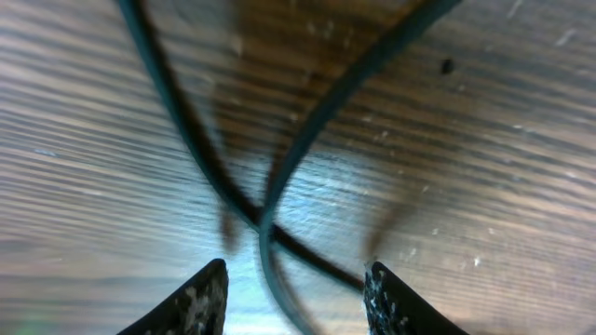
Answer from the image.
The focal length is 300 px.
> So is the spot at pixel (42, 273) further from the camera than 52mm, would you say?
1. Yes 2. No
1.
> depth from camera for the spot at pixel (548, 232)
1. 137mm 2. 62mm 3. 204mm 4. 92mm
4.
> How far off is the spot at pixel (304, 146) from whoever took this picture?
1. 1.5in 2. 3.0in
2.
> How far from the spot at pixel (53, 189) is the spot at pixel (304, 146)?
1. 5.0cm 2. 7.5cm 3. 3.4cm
2.
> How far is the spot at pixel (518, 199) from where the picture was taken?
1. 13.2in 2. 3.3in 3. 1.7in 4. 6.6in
2.
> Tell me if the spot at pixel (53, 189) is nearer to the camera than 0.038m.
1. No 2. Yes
1.
